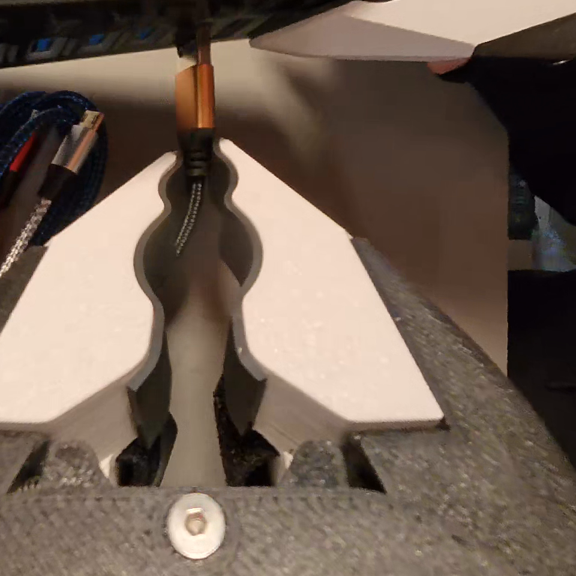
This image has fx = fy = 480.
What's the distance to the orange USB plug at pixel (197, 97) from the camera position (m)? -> Looks like 0.116m.
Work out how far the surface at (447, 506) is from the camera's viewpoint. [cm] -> Roughly 6.6cm from the viewpoint.
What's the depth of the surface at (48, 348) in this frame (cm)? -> About 7.1cm.
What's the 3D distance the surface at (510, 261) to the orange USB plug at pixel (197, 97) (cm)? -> About 97.7cm, straight-line.
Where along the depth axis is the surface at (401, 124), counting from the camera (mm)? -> Close to 266mm.
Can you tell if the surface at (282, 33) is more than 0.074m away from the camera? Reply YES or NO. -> YES
